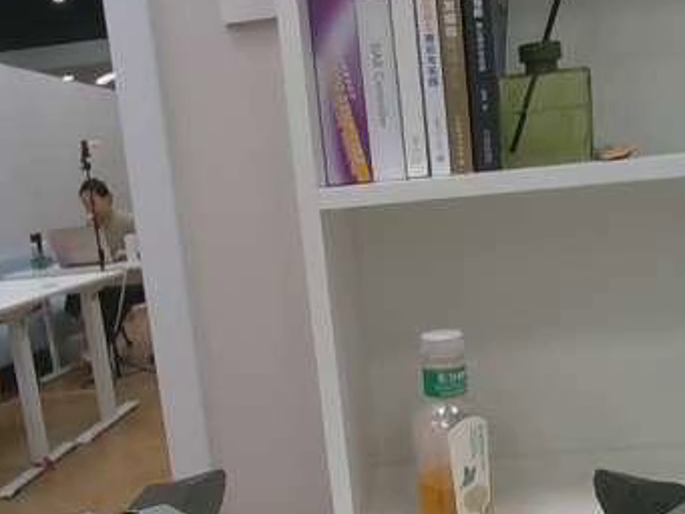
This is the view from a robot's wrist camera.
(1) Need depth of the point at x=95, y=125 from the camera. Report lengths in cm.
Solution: The depth is 545.8cm.
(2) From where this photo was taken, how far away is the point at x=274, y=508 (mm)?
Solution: 976mm or so.
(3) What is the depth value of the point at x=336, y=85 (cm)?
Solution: Close to 72.5cm.
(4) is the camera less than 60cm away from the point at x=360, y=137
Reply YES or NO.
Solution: NO
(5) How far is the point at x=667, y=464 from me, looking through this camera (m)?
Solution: Looks like 0.854m.
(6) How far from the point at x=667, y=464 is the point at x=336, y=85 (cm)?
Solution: Estimated: 54.8cm.
